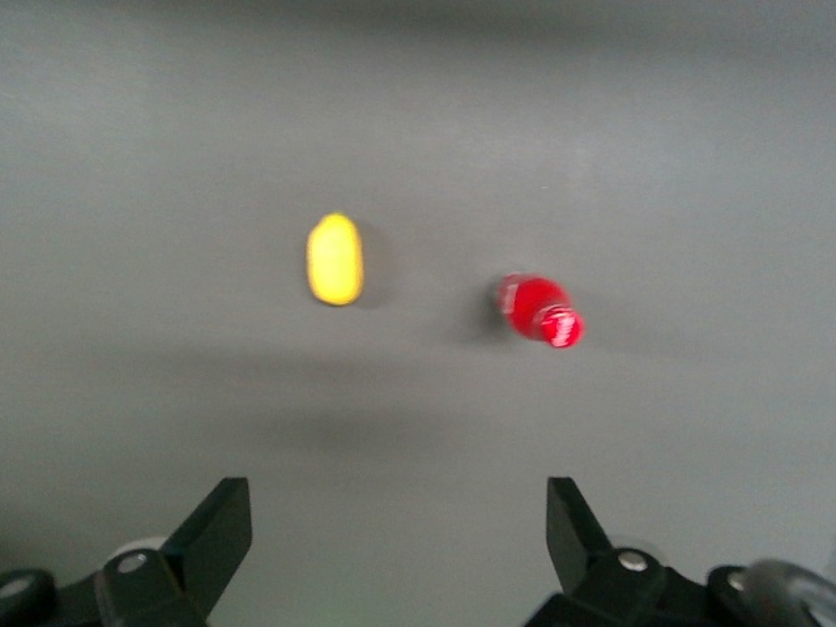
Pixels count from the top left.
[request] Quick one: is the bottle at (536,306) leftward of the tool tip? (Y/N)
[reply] N
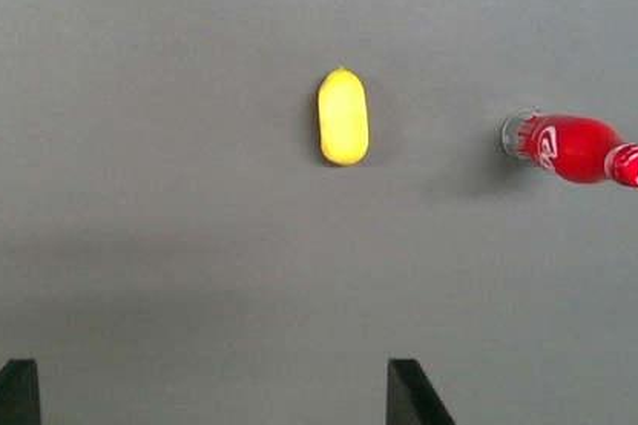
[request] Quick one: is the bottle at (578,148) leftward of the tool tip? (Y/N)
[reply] N
